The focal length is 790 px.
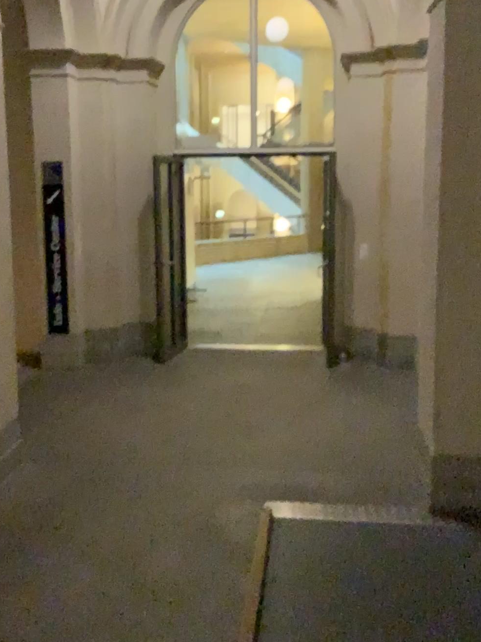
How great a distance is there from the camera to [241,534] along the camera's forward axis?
4.34 metres

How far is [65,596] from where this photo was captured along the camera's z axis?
3692 millimetres

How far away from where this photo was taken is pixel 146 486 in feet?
16.3

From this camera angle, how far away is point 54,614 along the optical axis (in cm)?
355

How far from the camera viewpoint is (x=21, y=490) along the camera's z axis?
191 inches

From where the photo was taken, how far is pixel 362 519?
4486mm

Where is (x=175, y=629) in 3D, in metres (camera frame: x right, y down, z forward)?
(-0.28, 1.31, 3.44)

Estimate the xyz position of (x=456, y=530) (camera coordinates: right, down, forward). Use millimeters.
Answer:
(1152, 1110, 4322)

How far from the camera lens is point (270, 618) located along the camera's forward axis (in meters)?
3.26

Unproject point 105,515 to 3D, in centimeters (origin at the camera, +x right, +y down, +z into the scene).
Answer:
(-77, 110, 454)

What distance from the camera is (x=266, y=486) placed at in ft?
16.4

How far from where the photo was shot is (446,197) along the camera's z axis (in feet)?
14.2
